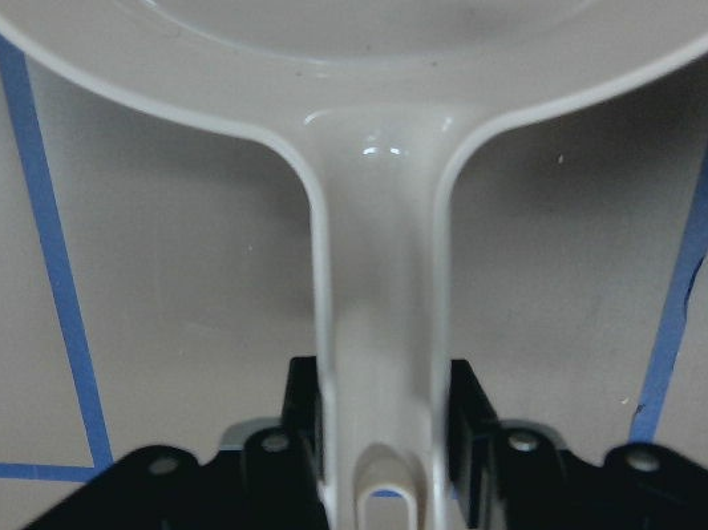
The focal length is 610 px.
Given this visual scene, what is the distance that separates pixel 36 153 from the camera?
0.222 metres

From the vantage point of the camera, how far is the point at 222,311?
0.794ft

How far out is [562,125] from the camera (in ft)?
0.696

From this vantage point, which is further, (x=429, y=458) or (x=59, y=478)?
(x=59, y=478)

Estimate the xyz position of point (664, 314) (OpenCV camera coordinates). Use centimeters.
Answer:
(11.8, 1.9, 23.7)

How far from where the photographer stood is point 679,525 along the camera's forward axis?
0.092m

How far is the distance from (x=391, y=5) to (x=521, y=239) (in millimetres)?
96

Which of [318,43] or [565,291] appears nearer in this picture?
[318,43]

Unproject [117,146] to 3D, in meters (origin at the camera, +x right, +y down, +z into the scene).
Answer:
(-0.086, -0.043, 0.220)

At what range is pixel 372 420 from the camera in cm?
16.0

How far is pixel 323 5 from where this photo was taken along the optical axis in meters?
0.178

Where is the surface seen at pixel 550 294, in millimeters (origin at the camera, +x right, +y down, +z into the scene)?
(74, 11, 234)

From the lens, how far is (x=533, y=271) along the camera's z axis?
9.08 inches

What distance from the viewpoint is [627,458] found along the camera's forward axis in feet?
0.339

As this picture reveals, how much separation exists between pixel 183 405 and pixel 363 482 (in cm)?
12.6

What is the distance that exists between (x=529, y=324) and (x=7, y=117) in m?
0.208

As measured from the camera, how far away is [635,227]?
0.223 m

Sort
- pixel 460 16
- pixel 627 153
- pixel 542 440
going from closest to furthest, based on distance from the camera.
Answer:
pixel 542 440 → pixel 460 16 → pixel 627 153

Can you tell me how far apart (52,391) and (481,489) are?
8.20 inches

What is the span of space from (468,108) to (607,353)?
0.138 meters

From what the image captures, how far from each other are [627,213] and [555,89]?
0.323 ft

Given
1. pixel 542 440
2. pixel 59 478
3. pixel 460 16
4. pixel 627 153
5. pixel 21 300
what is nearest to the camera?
pixel 542 440

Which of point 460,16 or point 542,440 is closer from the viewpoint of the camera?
point 542,440
